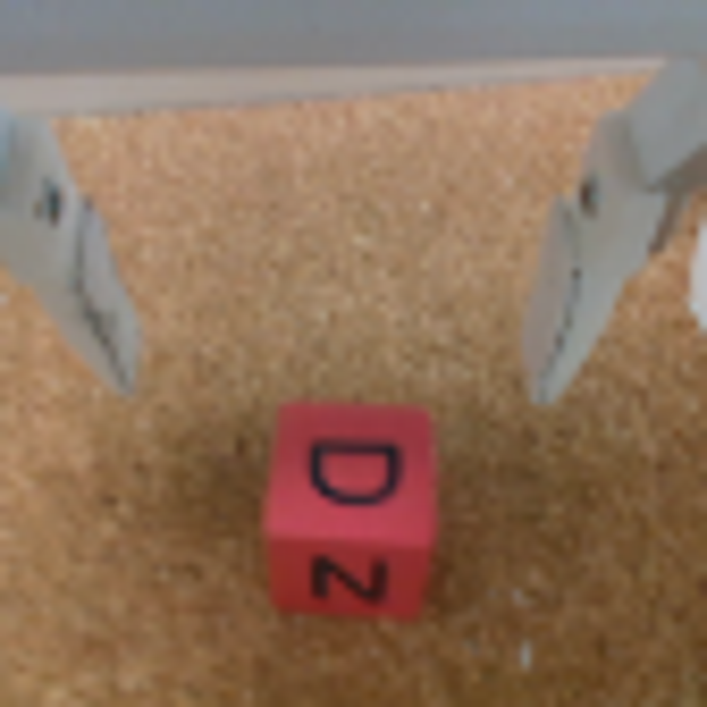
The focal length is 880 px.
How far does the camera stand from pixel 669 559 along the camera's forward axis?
21.1cm

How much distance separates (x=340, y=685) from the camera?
0.189m

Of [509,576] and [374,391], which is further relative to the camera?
[374,391]

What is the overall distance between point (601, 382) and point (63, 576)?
0.146 meters

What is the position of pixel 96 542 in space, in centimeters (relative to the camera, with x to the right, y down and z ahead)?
(-6.2, 4.4, 20.7)

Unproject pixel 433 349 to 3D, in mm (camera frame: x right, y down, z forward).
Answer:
(20, -2, 248)

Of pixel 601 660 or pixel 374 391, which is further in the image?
pixel 374 391

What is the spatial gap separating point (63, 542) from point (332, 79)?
7.72 inches

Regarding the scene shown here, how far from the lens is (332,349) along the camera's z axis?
24.7cm

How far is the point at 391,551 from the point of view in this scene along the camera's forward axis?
0.576ft

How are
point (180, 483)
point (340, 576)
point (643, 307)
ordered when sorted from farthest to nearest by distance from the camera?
point (643, 307)
point (180, 483)
point (340, 576)

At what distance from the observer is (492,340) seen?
0.825 ft

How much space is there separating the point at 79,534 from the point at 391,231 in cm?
13.1

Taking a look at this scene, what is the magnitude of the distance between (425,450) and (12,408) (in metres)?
0.112

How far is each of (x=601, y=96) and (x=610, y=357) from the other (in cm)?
12.7

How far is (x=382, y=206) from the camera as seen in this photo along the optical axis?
11.23 inches

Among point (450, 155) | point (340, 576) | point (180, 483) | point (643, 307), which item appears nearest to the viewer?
point (340, 576)

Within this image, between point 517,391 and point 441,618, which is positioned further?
point 517,391

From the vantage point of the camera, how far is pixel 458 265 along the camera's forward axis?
0.885 ft

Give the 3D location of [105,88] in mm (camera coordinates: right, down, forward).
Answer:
(-90, -94, 313)

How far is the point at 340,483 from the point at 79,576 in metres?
0.067

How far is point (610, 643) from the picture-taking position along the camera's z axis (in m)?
0.197

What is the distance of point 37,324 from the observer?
0.809 ft
